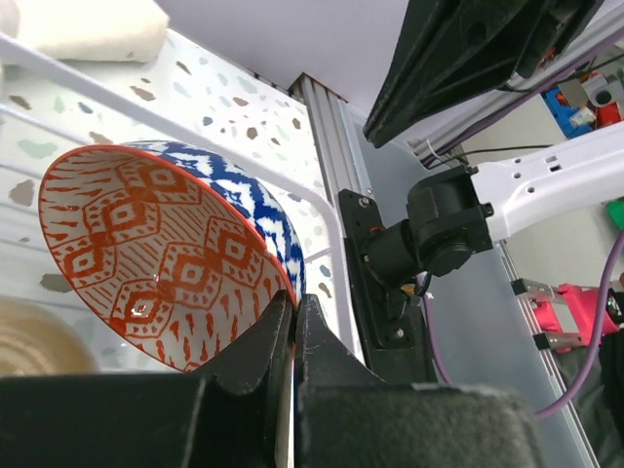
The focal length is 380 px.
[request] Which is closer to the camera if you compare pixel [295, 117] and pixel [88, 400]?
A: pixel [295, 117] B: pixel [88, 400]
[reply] B
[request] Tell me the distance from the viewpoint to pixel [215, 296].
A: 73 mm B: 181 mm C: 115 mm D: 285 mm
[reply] B
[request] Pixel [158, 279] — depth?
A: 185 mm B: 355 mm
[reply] A
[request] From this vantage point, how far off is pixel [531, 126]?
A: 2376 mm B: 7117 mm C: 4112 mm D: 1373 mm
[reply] A
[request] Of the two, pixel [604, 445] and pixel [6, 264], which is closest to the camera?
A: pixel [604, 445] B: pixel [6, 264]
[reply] B
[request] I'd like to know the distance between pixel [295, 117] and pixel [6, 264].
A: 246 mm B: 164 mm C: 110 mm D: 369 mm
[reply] D
